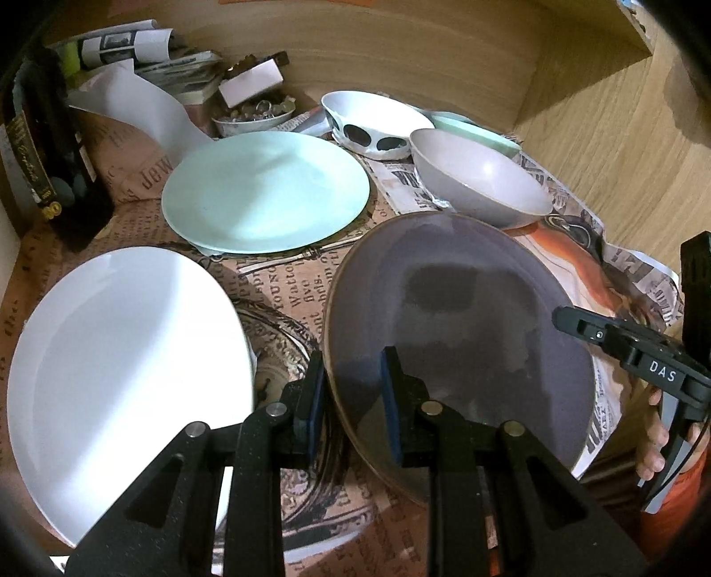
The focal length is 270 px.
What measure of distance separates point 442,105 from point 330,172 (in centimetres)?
28.0

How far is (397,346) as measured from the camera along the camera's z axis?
0.476 feet

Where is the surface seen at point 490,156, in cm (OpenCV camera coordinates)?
(16.3, -15.5, 27.2)

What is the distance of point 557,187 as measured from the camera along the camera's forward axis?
1.114ft

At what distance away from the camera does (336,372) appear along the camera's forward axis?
112 mm

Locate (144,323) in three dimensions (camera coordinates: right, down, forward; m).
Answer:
(-0.128, 0.023, 0.129)

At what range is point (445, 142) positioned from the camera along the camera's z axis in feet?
0.88

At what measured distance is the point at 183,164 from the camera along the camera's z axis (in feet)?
0.68

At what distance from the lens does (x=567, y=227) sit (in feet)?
1.01

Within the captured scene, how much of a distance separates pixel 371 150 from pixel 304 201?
11.4cm

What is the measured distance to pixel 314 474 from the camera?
0.334 ft

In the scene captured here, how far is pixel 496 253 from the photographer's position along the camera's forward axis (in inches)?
7.52

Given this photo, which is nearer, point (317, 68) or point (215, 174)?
point (215, 174)

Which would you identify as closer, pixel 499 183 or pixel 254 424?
pixel 254 424

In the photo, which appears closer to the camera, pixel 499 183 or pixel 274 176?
pixel 274 176

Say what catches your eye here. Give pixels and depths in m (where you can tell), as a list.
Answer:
- white spotted bowl (373, 124)
- small white box (251, 82): 0.230 m
- white plate (124, 377)
- purple plate (462, 319): 0.168 m
- mint plate (266, 191): 0.225 m
- dark bottle (40, 168)

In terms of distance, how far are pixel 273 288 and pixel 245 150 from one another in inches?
7.18

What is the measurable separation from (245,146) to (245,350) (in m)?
0.24
